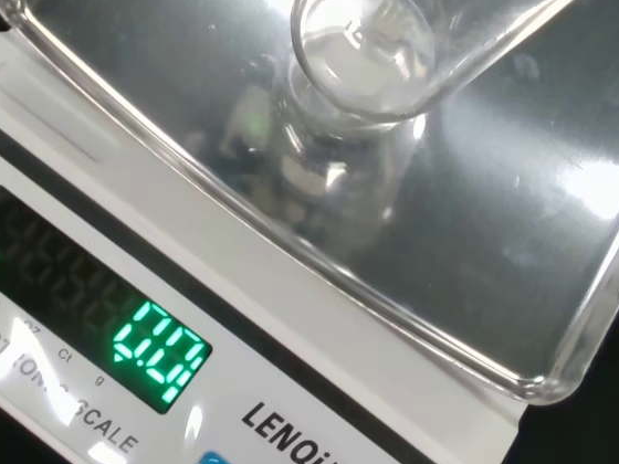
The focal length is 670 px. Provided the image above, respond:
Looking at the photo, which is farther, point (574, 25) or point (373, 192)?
point (574, 25)

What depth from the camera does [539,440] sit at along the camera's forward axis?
0.25 m

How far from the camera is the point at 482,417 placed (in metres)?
0.19

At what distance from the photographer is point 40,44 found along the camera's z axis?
17.7 centimetres

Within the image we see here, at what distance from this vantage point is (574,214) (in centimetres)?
19.6

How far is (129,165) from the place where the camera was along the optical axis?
0.19 metres

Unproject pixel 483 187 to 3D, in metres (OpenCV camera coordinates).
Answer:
(0.050, -0.013, 0.196)

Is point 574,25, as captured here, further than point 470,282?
Yes

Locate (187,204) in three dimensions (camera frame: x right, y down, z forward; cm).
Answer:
(-3.5, -0.8, 19.1)

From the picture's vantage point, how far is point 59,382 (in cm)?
19.5

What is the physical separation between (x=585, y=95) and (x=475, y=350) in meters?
0.09

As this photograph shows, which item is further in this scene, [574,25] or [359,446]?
[574,25]

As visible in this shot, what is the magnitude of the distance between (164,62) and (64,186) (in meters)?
0.04

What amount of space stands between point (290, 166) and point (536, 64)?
8.7 centimetres

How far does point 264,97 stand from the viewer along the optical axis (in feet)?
0.63

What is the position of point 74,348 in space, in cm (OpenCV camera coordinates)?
(-6.7, 3.3, 19.4)

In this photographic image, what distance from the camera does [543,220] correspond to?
0.638ft

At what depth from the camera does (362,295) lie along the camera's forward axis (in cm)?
17.9

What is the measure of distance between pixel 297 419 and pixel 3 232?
99mm

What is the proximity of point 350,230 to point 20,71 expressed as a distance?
0.10m

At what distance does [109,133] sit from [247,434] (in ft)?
0.31
